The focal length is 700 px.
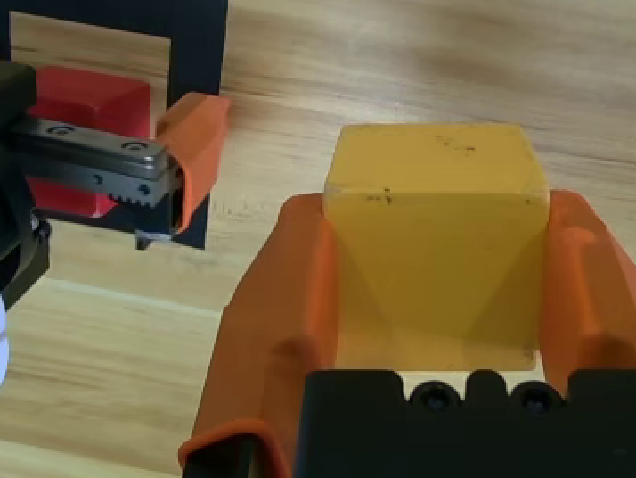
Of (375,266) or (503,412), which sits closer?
(503,412)

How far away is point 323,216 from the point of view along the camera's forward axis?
136 mm

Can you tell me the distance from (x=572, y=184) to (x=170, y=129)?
0.145 metres

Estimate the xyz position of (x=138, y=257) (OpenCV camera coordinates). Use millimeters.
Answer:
(-73, 7, 301)

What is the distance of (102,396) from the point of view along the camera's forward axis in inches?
13.16

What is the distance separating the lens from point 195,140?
0.212 metres

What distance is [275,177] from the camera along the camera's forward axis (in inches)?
10.82

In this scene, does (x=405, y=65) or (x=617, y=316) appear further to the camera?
(x=405, y=65)

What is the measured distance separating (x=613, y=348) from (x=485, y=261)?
0.126 feet

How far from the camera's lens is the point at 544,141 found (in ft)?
0.813

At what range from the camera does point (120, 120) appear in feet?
0.788

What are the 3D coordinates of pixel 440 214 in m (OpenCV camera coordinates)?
(0.023, -0.005, 0.131)

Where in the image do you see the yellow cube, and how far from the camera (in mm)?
(432, 234), 133 mm

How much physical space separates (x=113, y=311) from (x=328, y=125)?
0.418 feet

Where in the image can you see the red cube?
(97,98)

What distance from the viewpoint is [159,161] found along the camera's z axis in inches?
7.32

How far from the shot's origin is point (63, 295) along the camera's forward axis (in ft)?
1.037

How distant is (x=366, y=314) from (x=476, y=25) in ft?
0.447

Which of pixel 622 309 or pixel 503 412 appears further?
pixel 622 309
